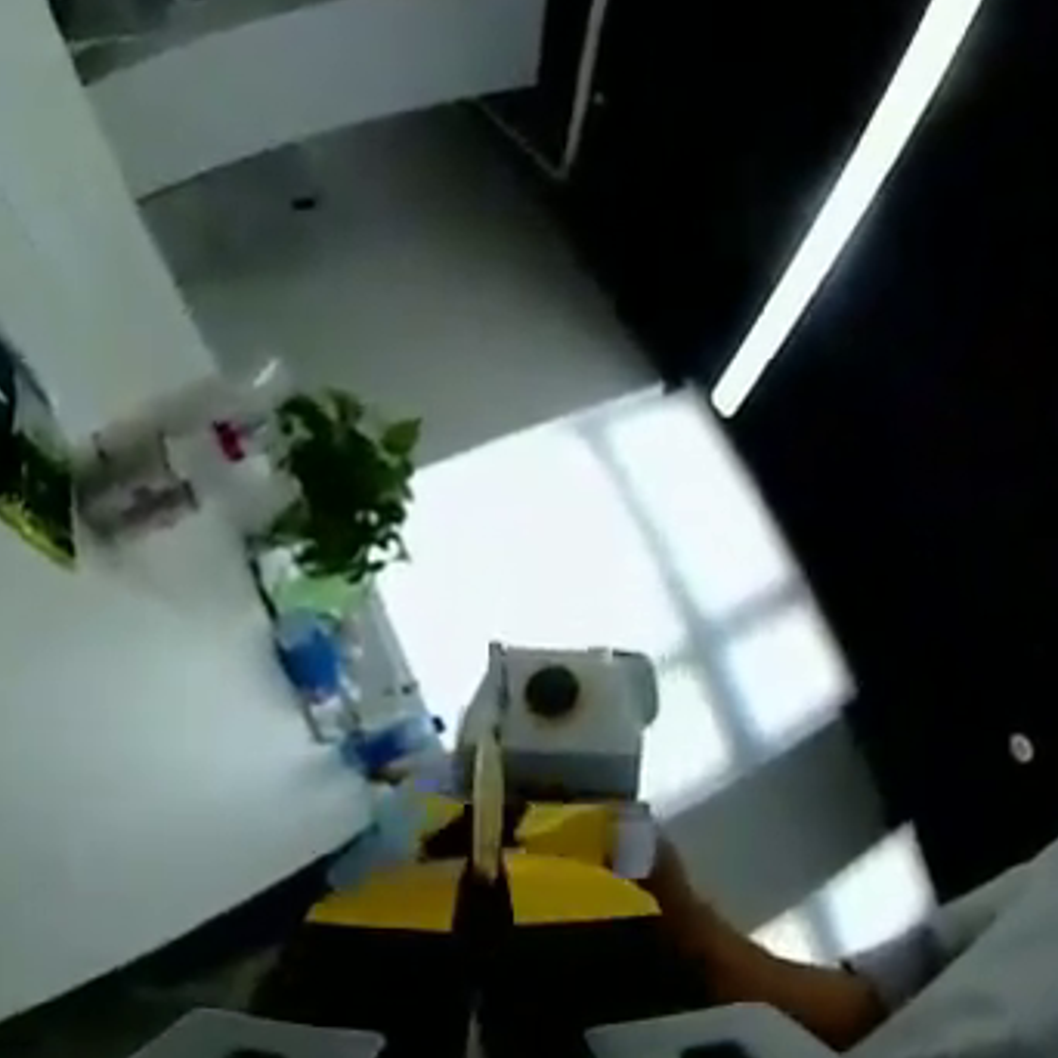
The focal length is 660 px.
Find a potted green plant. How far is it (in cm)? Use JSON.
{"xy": [351, 462], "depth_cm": 115.6}
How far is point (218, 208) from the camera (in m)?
3.055
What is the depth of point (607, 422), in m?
2.887
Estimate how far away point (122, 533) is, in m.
0.456
